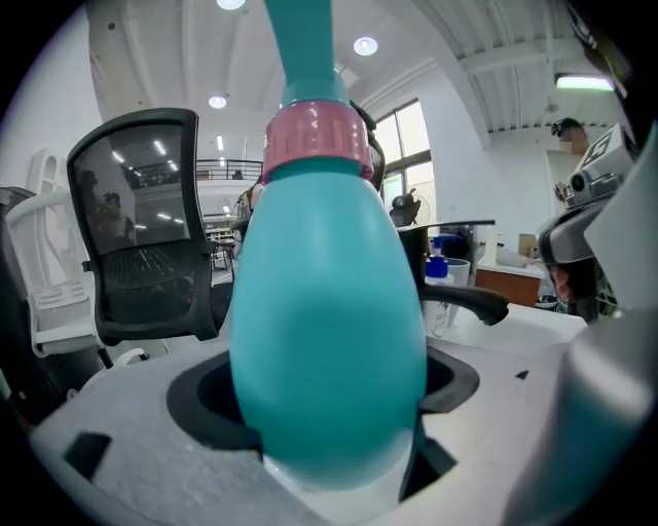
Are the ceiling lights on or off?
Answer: They're on.
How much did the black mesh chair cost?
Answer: I can't tell the chair's price from a photo.
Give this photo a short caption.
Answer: Teal bottle close up in a bright workspace
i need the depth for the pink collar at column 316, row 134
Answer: 0.07 m
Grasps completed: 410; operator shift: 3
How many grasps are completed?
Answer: 410 grasps have been completed.
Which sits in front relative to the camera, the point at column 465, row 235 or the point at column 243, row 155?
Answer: the point at column 465, row 235
